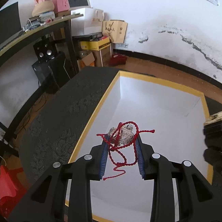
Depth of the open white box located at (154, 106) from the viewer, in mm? Roughly 308 mm.
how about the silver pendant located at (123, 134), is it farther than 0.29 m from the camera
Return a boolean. false
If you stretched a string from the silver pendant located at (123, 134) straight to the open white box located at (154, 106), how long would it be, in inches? Around 9.1 in, point to point.
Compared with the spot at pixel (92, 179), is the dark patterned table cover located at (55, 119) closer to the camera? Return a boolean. false
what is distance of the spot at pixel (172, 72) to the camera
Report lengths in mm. I'd say 1185 mm.
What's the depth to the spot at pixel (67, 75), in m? I'd say 0.960 m.
